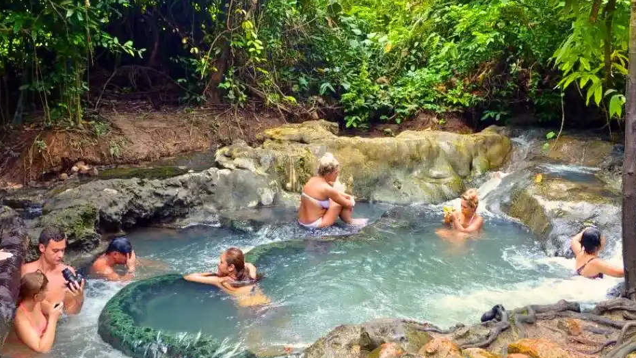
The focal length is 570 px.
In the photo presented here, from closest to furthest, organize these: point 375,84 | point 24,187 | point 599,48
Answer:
point 599,48
point 24,187
point 375,84

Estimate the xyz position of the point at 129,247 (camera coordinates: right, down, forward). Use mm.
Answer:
(-1912, 694, 5726)

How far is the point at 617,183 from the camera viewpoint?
27.4 ft

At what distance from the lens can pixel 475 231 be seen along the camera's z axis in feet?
24.7

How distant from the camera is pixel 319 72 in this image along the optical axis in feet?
40.5

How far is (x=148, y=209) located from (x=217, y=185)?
3.92 ft

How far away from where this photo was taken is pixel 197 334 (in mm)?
4663

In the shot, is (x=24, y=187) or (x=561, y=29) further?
(x=561, y=29)

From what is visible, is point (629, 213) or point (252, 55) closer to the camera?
point (629, 213)

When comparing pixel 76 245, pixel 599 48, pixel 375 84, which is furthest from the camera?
pixel 375 84

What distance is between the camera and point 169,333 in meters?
4.56

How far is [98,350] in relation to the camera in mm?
4379

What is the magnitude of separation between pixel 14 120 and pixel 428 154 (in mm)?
6699

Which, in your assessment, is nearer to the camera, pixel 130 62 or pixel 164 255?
pixel 164 255

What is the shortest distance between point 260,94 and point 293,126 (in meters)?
1.31

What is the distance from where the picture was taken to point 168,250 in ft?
22.1

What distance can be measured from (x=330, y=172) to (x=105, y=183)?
2870 mm

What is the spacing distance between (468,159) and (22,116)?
7.36m

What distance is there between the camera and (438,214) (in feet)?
27.5

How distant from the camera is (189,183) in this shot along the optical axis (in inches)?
306

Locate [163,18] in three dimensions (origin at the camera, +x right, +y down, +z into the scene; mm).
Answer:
(-2993, -3089, 10972)

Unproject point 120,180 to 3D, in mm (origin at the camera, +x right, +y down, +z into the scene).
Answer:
(-2576, 18, 7347)

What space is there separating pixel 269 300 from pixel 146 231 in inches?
102
